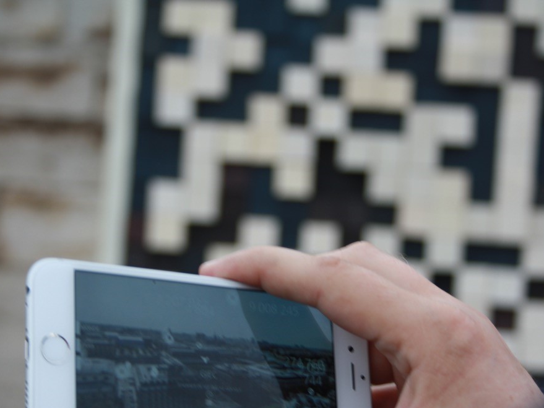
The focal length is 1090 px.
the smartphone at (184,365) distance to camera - 0.419 m.
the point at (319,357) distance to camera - 0.440 m.
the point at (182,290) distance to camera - 0.435 m.
